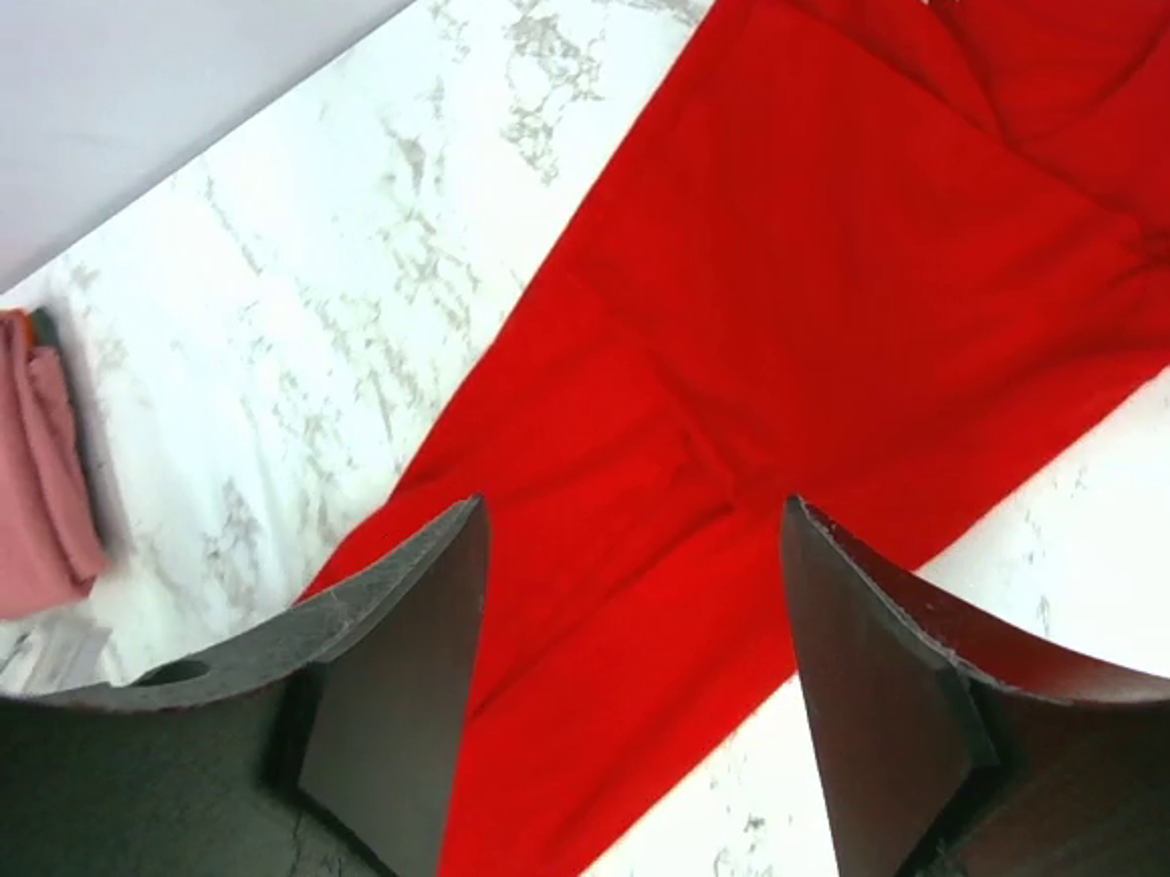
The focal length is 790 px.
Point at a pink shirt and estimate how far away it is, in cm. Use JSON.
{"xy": [41, 470], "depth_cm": 56.8}
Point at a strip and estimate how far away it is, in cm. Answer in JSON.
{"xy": [868, 269], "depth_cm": 33.9}
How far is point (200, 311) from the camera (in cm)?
54.5
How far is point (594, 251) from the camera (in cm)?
39.7
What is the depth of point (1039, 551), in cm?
31.8
